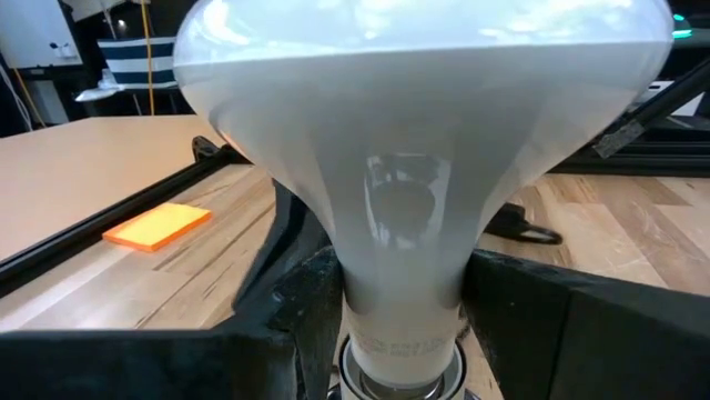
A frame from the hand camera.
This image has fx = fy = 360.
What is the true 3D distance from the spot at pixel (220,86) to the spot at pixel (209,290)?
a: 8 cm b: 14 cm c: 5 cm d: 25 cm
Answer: d: 25 cm
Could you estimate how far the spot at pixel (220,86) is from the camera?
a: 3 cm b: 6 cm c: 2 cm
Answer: b: 6 cm
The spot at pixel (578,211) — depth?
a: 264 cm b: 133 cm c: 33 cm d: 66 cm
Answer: c: 33 cm
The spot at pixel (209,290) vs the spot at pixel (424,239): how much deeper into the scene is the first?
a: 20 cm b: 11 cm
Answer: a: 20 cm
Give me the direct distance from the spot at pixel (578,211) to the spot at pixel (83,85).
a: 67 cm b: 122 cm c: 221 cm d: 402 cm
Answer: d: 402 cm
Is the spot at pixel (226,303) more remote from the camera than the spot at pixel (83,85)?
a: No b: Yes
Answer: a: No
